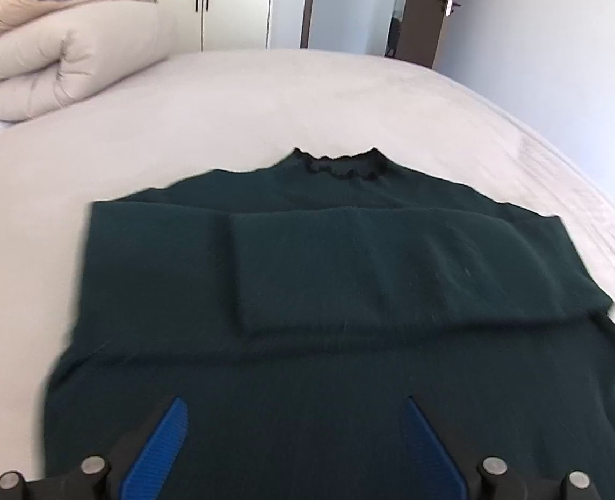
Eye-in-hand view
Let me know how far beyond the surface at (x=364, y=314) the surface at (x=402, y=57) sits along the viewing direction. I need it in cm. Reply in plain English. by 199.4 cm
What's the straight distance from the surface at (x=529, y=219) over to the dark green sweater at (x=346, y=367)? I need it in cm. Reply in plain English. Estimated: 29.5 cm.
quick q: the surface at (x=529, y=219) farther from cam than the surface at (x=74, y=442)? yep
